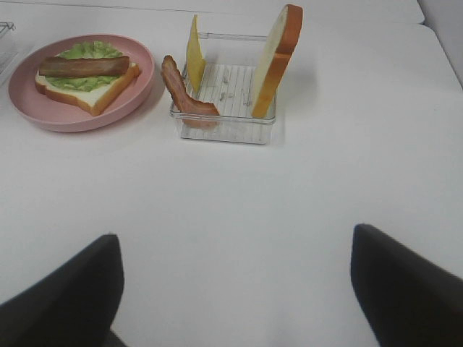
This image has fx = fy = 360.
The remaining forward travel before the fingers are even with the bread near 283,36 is 34 centimeters.
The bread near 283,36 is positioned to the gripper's right.
